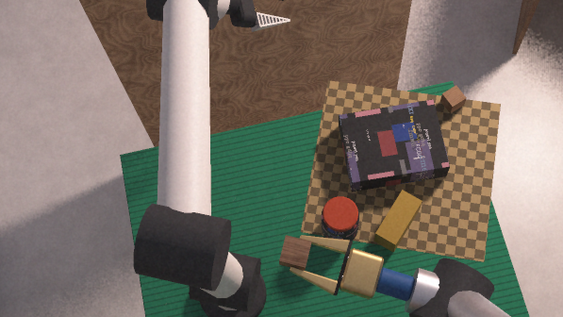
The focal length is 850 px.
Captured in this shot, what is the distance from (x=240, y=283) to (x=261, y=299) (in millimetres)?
164

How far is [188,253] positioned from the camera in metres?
1.142

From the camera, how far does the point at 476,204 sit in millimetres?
1770

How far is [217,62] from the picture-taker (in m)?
2.221

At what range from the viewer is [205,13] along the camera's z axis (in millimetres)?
1442

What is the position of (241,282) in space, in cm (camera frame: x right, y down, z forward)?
(-7.2, 22.5, 153.8)

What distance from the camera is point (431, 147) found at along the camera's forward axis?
5.767ft

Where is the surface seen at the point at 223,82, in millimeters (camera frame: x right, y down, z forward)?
(-161, -208, 2331)

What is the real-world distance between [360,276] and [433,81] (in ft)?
4.900

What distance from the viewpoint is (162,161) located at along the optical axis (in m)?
1.250

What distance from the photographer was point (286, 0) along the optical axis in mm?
2017

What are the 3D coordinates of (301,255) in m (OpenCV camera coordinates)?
(0.033, 0.163, 1.437)

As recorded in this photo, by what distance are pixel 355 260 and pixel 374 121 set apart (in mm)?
435

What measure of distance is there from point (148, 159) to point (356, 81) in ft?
2.853

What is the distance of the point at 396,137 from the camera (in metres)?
1.770

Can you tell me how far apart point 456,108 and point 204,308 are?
2.248 feet

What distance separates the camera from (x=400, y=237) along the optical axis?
5.556 feet
